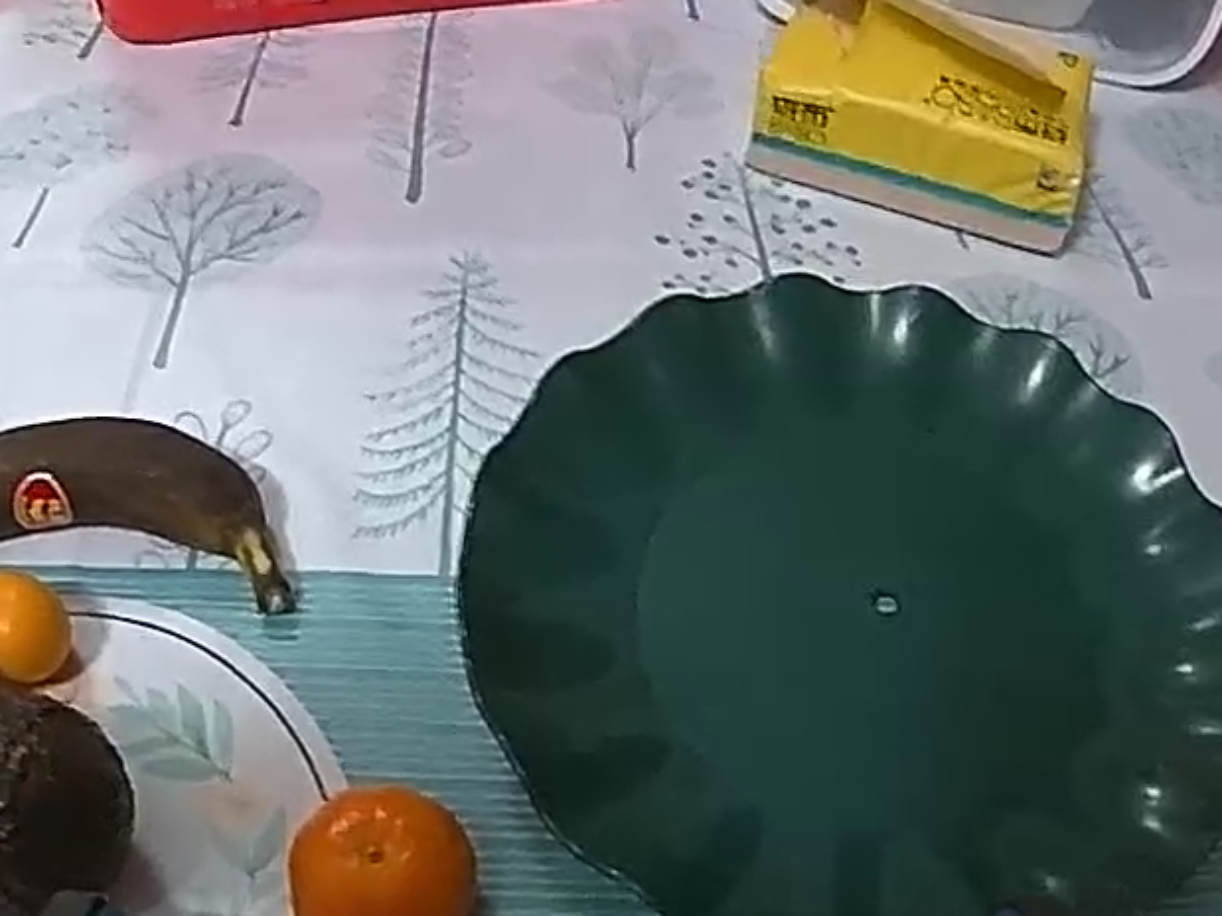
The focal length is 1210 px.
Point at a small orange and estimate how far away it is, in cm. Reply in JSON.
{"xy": [380, 871], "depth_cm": 27.1}
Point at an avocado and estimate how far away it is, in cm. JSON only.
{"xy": [8, 800], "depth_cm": 26.5}
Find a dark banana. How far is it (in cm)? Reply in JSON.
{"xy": [107, 470], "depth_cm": 34.8}
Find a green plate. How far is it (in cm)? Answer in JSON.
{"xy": [863, 630], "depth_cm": 34.2}
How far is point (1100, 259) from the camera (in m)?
0.45
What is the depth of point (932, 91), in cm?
42.2
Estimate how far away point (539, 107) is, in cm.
50.1
